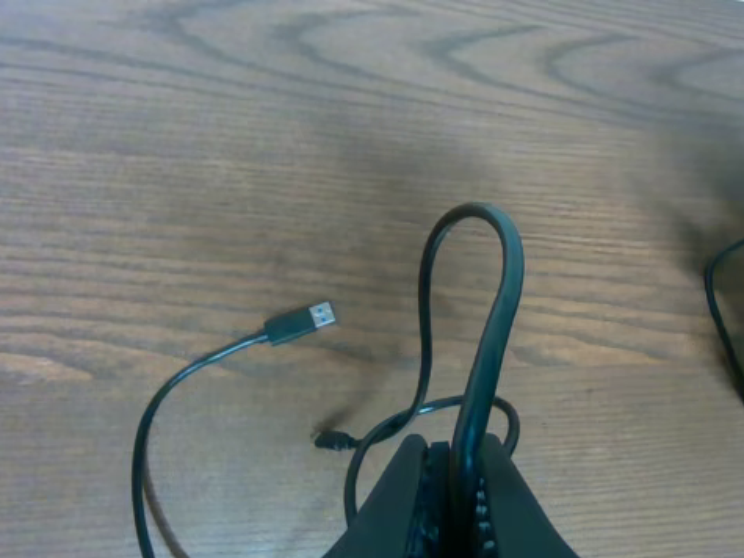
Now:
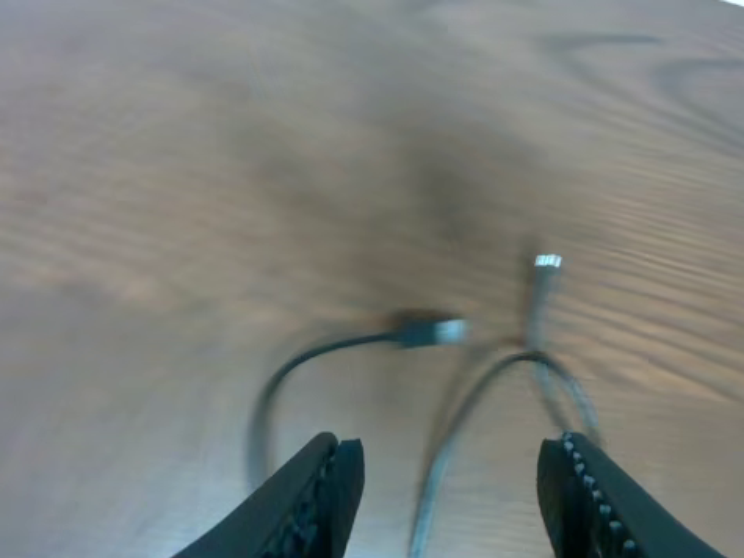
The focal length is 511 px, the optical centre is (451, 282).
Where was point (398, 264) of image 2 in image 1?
[312, 291]
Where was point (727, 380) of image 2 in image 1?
[656, 342]
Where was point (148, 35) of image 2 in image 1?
[13, 107]
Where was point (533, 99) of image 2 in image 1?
[423, 105]
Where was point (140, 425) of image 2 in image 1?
[65, 508]
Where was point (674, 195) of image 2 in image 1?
[576, 174]
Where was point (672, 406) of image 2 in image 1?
[607, 378]
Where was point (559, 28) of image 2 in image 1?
[439, 33]
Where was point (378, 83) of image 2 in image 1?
[264, 116]
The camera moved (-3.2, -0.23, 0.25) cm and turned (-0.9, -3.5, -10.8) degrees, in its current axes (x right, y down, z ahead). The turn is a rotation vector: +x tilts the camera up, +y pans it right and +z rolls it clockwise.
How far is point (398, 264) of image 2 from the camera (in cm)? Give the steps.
Same point in image 1: (312, 291)
Lens distortion: small
With the camera's turn undone = (312, 291) rotated by (0.9, 3.5, 10.8) degrees = (346, 260)
Parallax in x = 346 − 398 = -52 px
Pixels from centre = 346 − 451 = -105 px
Depth = (focal length × move right − pixels from centre × move ahead) ÷ parallax = (511 × (-3.2) − (-105) × 0.25) ÷ (-52) = (-1635.2 − (-26.25)) ÷ (-52) = -1608.95 ÷ (-52) = 30.9 cm
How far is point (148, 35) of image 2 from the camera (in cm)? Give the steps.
Same point in image 1: (13, 107)
Lens distortion: small
With the camera's turn undone = (13, 107) rotated by (0.9, 3.5, 10.8) degrees = (101, 33)
Parallax in x = 101 − 148 = -47 px
Pixels from centre = 101 − 451 = -350 px
Depth = (focal length × move right − pixels from centre × move ahead) ÷ parallax = (511 × (-3.2) − (-350) × 0.25) ÷ (-47) = (-1635.2 − (-87.5)) ÷ (-47) = -1547.7 ÷ (-47) = 32.9 cm
